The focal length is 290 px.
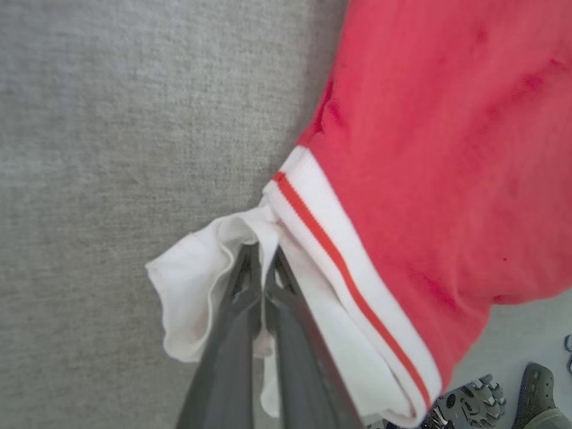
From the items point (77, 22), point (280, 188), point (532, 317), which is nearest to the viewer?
point (77, 22)

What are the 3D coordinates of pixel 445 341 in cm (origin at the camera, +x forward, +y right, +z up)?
(14.1, 7.4, -5.9)

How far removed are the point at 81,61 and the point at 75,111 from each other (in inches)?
0.50

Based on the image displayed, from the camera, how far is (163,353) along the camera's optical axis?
0.300 feet

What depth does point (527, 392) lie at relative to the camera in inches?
36.94

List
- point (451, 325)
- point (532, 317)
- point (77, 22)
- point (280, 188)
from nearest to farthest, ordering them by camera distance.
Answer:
point (77, 22) → point (280, 188) → point (451, 325) → point (532, 317)

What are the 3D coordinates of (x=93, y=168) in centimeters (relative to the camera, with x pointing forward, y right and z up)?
(7.2, -5.0, 1.2)

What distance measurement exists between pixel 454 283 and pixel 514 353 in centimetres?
13.3

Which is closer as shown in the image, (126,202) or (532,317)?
(126,202)

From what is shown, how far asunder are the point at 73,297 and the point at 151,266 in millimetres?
22

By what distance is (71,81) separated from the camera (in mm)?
66

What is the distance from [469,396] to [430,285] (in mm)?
531

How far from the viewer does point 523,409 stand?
92.9 cm

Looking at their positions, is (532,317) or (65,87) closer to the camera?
(65,87)

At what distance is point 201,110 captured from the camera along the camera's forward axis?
0.083 metres

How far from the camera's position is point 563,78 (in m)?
0.153

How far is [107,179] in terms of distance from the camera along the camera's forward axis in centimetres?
7.4

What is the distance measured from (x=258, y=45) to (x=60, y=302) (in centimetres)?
9.4

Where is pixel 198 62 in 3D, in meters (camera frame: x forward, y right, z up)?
(0.081, -0.025, 0.044)

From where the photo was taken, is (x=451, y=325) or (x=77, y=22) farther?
(x=451, y=325)

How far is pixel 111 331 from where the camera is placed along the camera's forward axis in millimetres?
82

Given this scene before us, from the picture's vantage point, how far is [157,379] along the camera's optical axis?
0.303 ft

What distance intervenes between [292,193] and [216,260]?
0.105 feet
